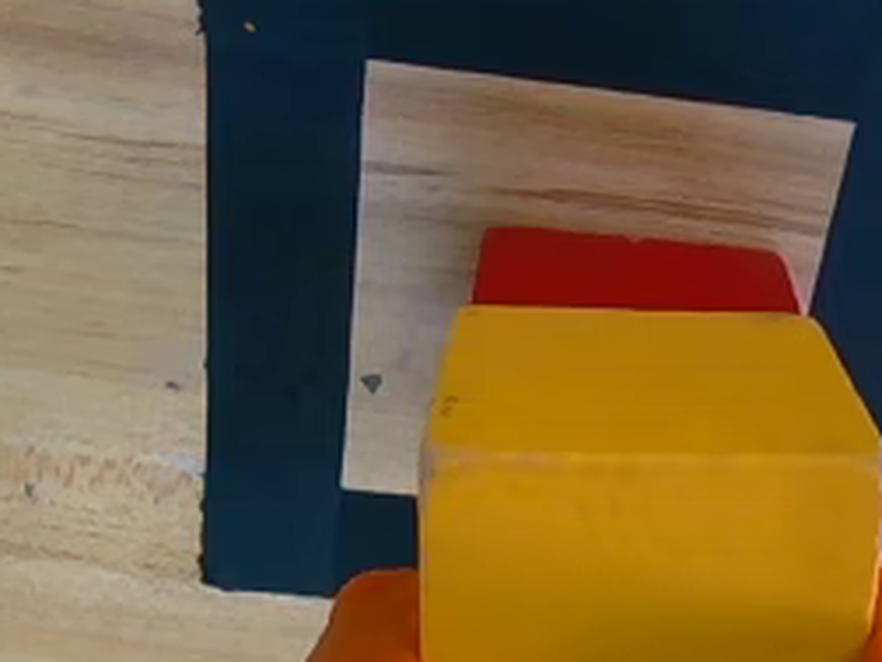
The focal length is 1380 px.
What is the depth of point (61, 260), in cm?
18.5
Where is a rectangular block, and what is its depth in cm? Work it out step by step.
Location: (652, 488)
Endpoints: (422, 570), (874, 584)
Span in pixels = √((874 − 422)² + (584 − 570)²) = 452 px
Real span ≈ 4.0 cm
Depth = focal length × real span ÷ span in pixels = 1380 × 4.0 ÷ 452 = 12.2 cm
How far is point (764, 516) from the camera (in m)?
0.118
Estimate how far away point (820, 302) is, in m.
0.188
